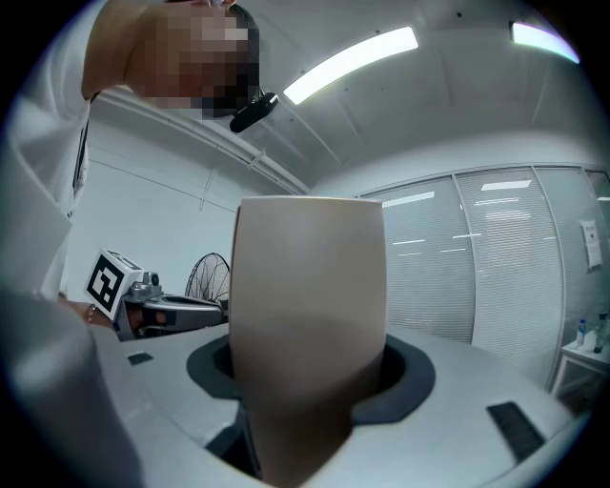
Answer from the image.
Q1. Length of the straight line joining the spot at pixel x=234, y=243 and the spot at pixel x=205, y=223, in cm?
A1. 199.9 cm.

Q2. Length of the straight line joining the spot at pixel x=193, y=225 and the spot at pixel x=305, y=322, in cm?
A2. 200.5 cm.

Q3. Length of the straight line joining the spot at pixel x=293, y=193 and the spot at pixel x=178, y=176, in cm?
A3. 172.1 cm.

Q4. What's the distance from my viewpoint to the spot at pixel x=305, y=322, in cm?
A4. 6.4 cm.

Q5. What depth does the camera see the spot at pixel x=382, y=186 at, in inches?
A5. 62.6 in.

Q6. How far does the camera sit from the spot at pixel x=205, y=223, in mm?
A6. 1608 mm.

